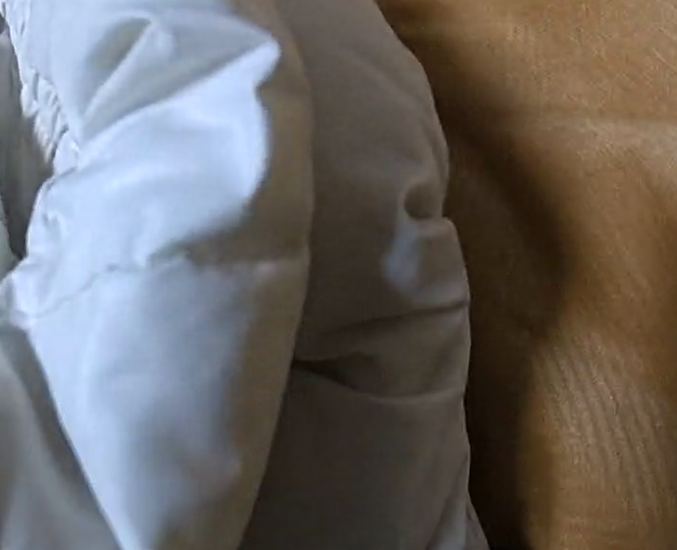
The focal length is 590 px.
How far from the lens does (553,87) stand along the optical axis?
12.8 cm

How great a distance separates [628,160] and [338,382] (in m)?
0.079

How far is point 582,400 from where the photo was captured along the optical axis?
0.106 metres

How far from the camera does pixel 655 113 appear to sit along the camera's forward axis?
0.357ft

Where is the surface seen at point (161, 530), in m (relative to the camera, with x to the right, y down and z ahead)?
(-0.018, 0.027, 0.055)

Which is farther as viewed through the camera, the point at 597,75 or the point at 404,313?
the point at 597,75

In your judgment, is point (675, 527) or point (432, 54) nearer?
point (675, 527)

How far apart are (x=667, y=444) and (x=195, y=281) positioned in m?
0.087

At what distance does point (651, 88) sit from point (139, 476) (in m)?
0.123

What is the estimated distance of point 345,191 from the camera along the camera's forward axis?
8.5 cm

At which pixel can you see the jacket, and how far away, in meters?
[115,343], 0.058 meters

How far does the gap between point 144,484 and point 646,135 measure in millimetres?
115

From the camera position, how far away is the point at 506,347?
12.1 centimetres

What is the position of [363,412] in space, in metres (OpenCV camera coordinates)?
(0.004, 0.020, 0.083)

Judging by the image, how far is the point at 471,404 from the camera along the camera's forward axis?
0.122 metres

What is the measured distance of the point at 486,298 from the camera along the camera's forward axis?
0.418ft

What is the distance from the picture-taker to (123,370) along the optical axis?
5.8 cm

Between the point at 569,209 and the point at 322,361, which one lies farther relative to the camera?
the point at 569,209
